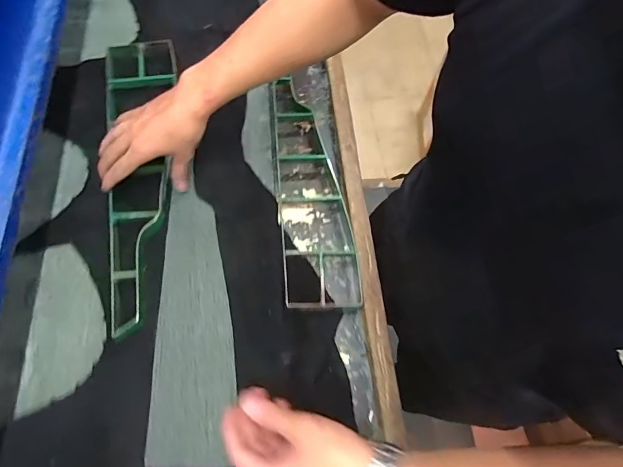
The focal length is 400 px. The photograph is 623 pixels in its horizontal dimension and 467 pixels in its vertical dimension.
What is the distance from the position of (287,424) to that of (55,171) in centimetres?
49.8

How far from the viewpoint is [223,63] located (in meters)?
0.464

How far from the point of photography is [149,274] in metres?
0.532

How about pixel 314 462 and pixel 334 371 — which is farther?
pixel 334 371

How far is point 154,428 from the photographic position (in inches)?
18.41

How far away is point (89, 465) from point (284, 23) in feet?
1.742

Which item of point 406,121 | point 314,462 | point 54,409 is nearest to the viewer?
point 314,462

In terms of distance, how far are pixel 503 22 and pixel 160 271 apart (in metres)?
0.474

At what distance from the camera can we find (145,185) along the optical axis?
0.551 metres

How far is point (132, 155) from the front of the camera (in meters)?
0.496

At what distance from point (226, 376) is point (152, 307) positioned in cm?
13.2

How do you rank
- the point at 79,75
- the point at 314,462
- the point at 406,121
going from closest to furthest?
the point at 314,462, the point at 79,75, the point at 406,121

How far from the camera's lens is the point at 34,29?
1.666 ft

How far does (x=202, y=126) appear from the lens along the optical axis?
503mm

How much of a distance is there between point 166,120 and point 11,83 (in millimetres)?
180

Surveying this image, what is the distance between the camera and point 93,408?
0.470 m

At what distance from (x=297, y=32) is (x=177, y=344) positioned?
0.401 meters

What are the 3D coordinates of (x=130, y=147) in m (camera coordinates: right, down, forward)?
(-0.225, -0.107, 0.492)

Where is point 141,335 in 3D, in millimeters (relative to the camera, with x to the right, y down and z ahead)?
(-216, 129, 511)

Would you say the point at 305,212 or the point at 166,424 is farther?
the point at 305,212

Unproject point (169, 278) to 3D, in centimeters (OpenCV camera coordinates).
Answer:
(-18.7, 5.8, 52.7)

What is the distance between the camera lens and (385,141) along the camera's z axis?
1.937m

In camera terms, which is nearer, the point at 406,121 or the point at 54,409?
the point at 54,409
